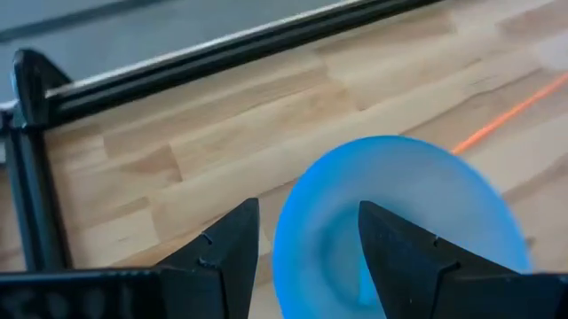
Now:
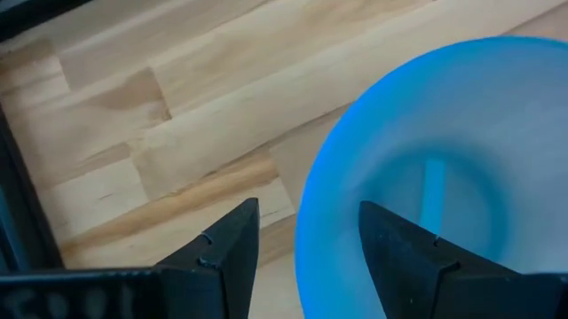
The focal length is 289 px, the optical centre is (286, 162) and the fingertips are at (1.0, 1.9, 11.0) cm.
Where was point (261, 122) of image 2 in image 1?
[246, 185]
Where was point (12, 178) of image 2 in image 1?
[52, 223]
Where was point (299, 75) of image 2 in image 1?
[273, 155]
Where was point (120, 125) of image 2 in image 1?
[143, 184]
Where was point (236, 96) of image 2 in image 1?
[230, 166]
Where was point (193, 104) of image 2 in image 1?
[199, 171]
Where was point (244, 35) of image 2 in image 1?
[239, 127]
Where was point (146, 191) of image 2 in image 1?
[158, 235]
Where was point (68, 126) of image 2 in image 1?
[102, 184]
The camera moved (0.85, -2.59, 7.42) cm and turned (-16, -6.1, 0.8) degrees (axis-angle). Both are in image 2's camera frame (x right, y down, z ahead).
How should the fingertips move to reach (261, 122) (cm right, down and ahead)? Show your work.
In image 1: (246, 185)
Lens distortion: small
Corrected for the turn = (246, 185) rotated by (16, 6.1, -0.8) degrees = (277, 104)
Shift in y = 104 - 122 = -18 px
Pixels from centre = 104 - 162 = -58 px
Depth = (focal length · move down - pixels from centre · move ahead) / shift = (289 · (-2.59) - (-58) · 7.42) / (-18) = (-748.51 - (-430.36)) / (-18) = -318.15 / (-18) = 17.7 cm
Right of the camera = (x - centre x) · depth / focal length = (261 - 286) · 17.7 / 289 = -1.5 cm
Down from the camera = (y - centre y) · depth / focal length = (122 - 162) · 17.7 / 289 = -2.4 cm
From the fingertips = (right, down, depth) - fingertips = (-1.5, -2.4, 17.7) - (1.0, 1.9, 11.0) = (-2.5, -4.3, 6.7) cm
If I closed now, would that point be between the fingertips? no
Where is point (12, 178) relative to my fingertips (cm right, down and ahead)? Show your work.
In image 1: (52, 223)
Lens distortion: small
Corrected for the turn = (52, 223) rotated by (16, 6.1, -0.8) degrees = (103, 143)
Shift in x = 103 - 12 = 91 px
Pixels from centre = 103 - 286 = -183 px
Depth = (focal length · move right - pixels from centre · move ahead) / shift = (289 · 0.85 - (-183) · 7.42) / 91 = (245.65 - (-1357.86)) / 91 = 1603.51 / 91 = 17.6 cm
Right of the camera ≈ -16.9 cm
Down from the camera ≈ 1.0 cm
From the fingertips = (right, down, depth) - fingertips = (-16.9, 1.0, 17.6) - (1.0, 1.9, 11.0) = (-17.9, -0.9, 6.6) cm
If I closed now, would that point be between the fingertips? no
